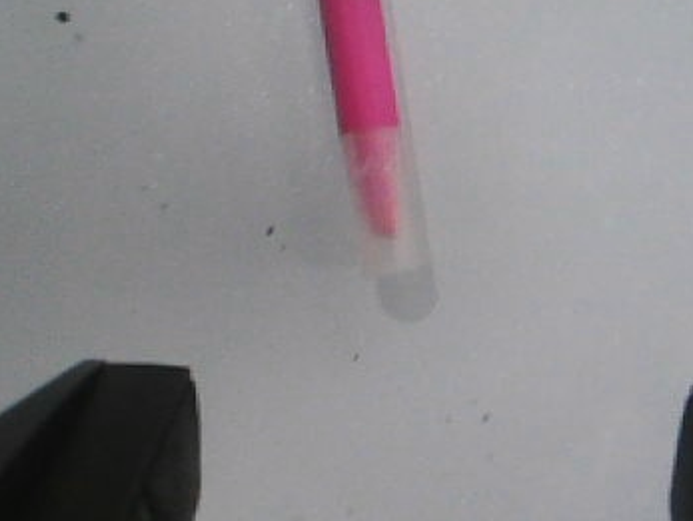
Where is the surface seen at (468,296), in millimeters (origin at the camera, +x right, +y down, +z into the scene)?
(30, 9, 243)

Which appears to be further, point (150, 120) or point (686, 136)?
point (150, 120)

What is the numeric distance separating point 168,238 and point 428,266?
0.222 ft

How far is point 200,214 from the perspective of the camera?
25.7 cm

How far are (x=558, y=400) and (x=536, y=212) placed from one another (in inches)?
1.84

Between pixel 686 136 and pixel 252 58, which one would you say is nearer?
pixel 686 136

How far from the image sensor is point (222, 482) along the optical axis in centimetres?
25.8

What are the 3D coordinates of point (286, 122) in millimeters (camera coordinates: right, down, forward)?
(-15, -35, 251)

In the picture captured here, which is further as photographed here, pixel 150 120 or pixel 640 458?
pixel 150 120

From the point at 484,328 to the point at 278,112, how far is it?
0.248 feet

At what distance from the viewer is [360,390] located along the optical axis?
25.0cm

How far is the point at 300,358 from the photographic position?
9.95 inches

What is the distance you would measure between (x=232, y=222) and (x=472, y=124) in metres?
0.066

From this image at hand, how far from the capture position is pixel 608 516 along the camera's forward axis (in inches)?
9.37

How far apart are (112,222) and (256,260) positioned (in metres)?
0.039

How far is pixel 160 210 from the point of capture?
0.259 meters

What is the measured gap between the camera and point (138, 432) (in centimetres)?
10.0

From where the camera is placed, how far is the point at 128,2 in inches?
10.20

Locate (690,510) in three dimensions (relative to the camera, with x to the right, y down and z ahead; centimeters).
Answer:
(3.7, 2.7, 10.4)

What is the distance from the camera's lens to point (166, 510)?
0.098 meters

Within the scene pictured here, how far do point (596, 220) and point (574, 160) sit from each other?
1.6 centimetres
